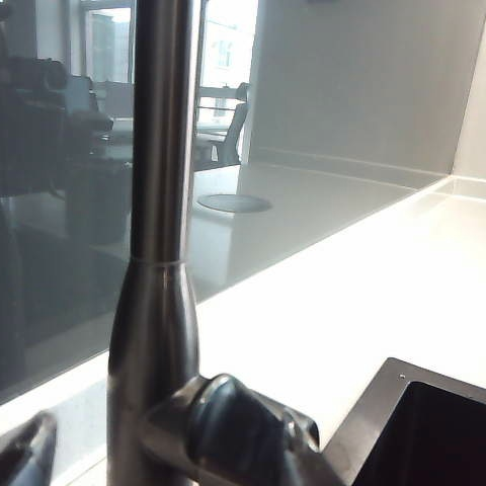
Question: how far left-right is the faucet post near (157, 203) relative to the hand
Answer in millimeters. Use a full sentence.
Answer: The lateral move that lines the hand up with the faucet post near (157, 203) is 12 mm left.

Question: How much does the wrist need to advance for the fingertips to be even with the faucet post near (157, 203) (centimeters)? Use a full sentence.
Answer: Along the tool axis, the faucet post near (157, 203) sits beyond the tool tip by 9.4 cm.

